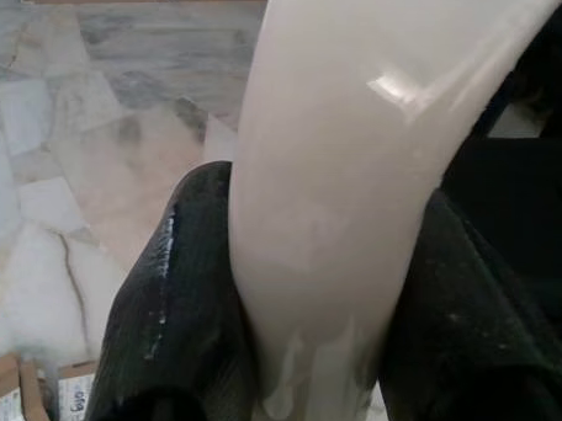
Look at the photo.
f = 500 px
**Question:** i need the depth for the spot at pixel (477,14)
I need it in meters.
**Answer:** Close to 0.082 meters.

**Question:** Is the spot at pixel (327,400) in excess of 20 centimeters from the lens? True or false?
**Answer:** False

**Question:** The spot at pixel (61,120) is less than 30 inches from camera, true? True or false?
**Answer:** False

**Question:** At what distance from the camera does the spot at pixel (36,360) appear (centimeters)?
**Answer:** The camera is 79.7 centimeters from the spot at pixel (36,360).

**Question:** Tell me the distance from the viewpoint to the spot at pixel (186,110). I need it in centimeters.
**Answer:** Looks like 133.9 centimeters.

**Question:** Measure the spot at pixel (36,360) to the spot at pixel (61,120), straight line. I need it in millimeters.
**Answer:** Looks like 680 millimeters.

